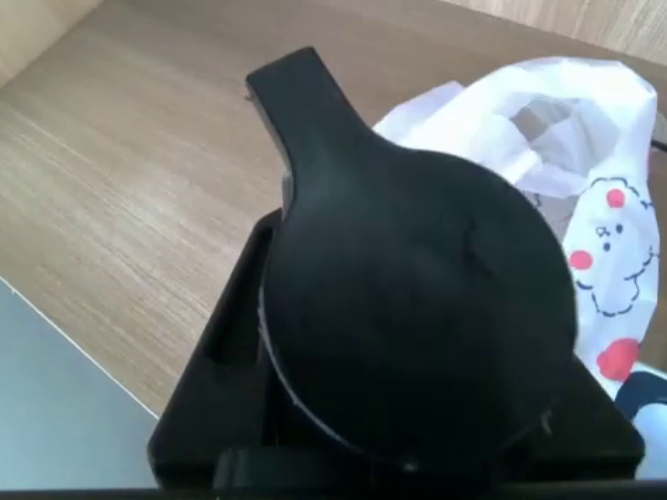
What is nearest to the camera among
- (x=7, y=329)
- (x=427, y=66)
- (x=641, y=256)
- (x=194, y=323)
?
(x=641, y=256)

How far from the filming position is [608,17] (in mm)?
398

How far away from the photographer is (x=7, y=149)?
1.531ft

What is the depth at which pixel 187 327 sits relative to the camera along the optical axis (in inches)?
13.63

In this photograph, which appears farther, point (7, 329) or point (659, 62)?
point (7, 329)

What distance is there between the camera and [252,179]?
408mm

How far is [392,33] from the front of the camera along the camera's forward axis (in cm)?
48.9

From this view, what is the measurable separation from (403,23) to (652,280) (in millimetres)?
377

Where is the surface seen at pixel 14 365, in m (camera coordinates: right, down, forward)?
(-0.816, 0.297, 1.123)

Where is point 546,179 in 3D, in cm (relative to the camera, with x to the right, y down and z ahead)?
(15.0, -5.0, 32.5)

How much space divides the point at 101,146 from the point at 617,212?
1.470 ft

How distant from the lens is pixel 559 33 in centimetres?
43.5

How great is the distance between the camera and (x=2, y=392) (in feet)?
3.578

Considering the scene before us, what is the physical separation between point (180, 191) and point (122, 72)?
0.663ft

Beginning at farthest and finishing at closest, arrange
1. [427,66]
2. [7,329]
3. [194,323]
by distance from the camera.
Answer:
[7,329] > [427,66] > [194,323]

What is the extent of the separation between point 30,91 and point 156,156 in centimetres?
21.5

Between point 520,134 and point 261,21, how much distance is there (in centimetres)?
35.9

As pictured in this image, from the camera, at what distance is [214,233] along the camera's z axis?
0.385m

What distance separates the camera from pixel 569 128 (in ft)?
0.979

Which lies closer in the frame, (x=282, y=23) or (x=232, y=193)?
(x=232, y=193)

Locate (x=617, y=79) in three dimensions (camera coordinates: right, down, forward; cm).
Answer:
(17.1, -10.3, 27.8)

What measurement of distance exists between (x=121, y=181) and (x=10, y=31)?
0.238 m

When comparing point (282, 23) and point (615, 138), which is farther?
point (282, 23)
